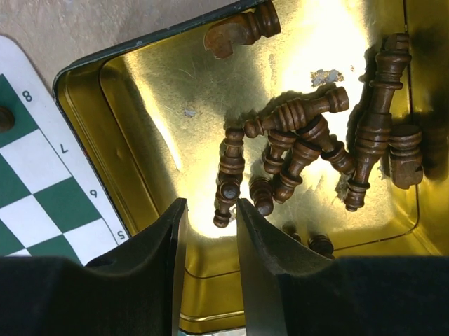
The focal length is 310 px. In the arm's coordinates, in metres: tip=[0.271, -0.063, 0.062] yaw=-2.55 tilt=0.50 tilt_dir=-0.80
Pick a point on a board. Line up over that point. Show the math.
Board: pixel (9, 196)
Going straight down, the gripper lands at: (218, 171)
Gap right in the picture: about -0.152 m
Gap up in the picture: about -0.028 m
Picture right, in the arm's axes = (cos(yaw), sin(yaw)) = (cos(-2.55), sin(-2.55)) = (-0.830, -0.558)
Picture up, in the arm's axes = (-sin(yaw), cos(yaw)) = (0.558, -0.830)
Move = gap right * picture right + gap up * picture up = -0.152 * (-0.830, -0.558) + (-0.028) * (0.558, -0.830) = (0.111, 0.108) m
Target = tip + move = (0.271, -0.063) + (0.111, 0.108) = (0.382, 0.045) m
Distance to move = sqrt(0.111^2 + 0.108^2) = 0.155 m
Already lined up (within 0.02 m)? 0.155 >= 0.02, so no
